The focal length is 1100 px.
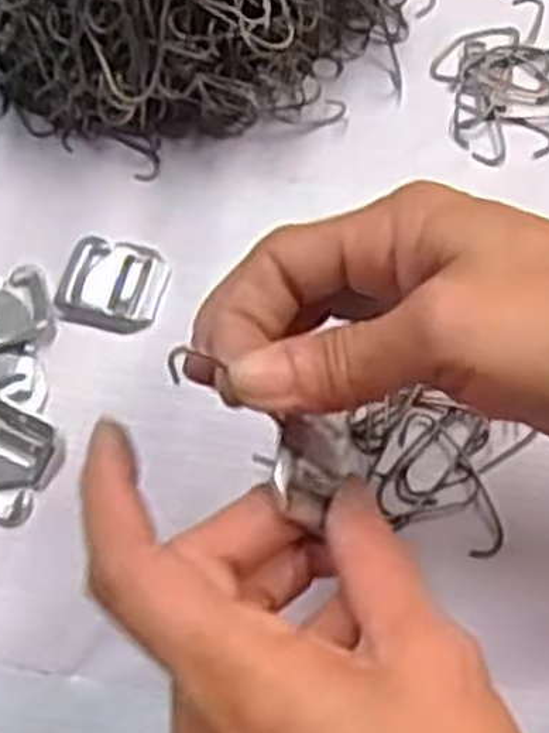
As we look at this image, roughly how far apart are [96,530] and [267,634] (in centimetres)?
4.6

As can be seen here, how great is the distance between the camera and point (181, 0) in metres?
0.372

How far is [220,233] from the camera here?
0.402 metres

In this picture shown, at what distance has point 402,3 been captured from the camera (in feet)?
1.380

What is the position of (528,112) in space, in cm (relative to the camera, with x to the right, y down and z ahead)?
(9.5, -9.5, 39.9)

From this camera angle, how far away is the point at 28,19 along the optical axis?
387 millimetres

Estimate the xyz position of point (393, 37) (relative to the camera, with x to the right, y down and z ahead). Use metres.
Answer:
(0.046, -0.129, 0.418)

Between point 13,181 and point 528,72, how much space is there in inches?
7.85

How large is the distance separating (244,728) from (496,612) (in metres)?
0.131

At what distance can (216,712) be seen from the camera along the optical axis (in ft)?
0.777

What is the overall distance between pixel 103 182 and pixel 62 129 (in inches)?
1.16

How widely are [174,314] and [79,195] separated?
0.061 meters

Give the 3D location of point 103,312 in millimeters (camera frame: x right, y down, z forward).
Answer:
(-59, -20, 398)

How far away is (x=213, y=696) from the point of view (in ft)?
0.778

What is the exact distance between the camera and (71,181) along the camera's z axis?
16.49 inches

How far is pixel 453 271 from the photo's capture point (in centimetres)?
24.4

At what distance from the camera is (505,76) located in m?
0.405

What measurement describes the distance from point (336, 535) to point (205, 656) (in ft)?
0.175
